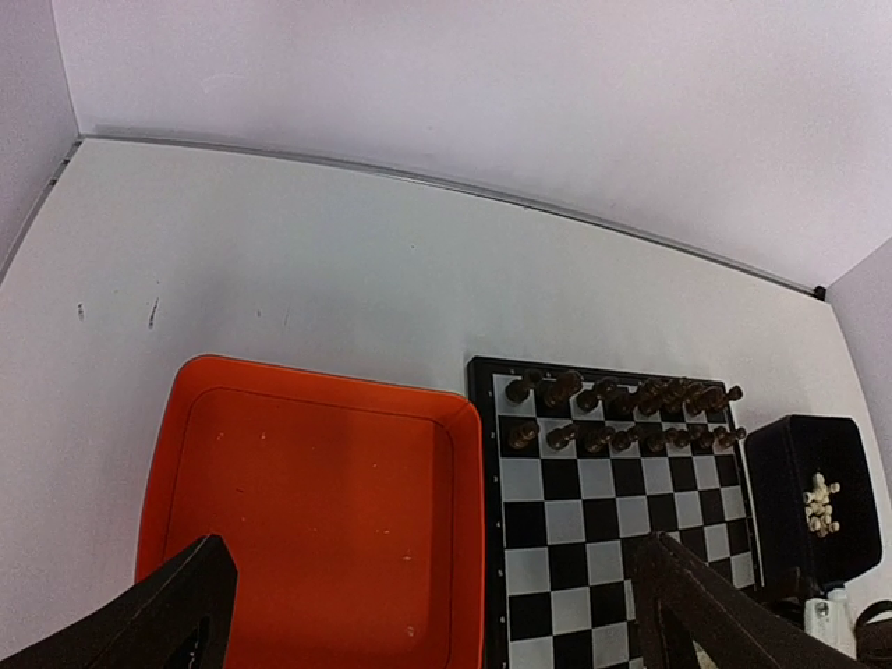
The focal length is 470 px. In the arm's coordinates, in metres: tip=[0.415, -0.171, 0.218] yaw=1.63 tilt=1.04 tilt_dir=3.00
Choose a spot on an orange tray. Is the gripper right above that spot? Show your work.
Orange tray: at (339, 487)
Spot straight below the gripper: (324, 583)
Error right in the image ≈ 0.006 m
Error up in the image ≈ 0.064 m
Image right, in the arm's axes = (cos(yaw), sin(yaw)) = (cos(1.63), sin(1.63)) = (-0.059, 0.998)
Image up, in the arm's axes = (-sin(yaw), cos(yaw)) = (-0.998, -0.059)
Move = error right * image right + error up * image up = 0.006 * (-0.059, 0.998) + 0.064 * (-0.998, -0.059) = (-0.064, 0.002) m
New position = tip + move = (0.415, -0.171) + (-0.064, 0.002) = (0.351, -0.169) m
Length of the move = sqrt((-0.064)^2 + 0.002^2) = 0.064 m
Lined up (within 0.02 m)? 0.064 >= 0.02, so no
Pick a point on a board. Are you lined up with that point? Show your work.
Board: at (572, 509)
Spot straight below the gripper: (324, 583)
Error right in the image ≈ 0.168 m
Error up in the image ≈ 0.053 m
Image right, in the arm's axes = (cos(yaw), sin(yaw)) = (cos(1.63), sin(1.63)) = (-0.059, 0.998)
Image up, in the arm's axes = (-sin(yaw), cos(yaw)) = (-0.998, -0.059)
Move = error right * image right + error up * image up = 0.168 * (-0.059, 0.998) + 0.053 * (-0.998, -0.059) = (-0.063, 0.165) m
New position = tip + move = (0.415, -0.171) + (-0.063, 0.165) = (0.352, -0.006) m
Length of the move = sqrt((-0.063)^2 + 0.165^2) = 0.177 m
Lined up (within 0.02 m)? 0.177 >= 0.02, so no
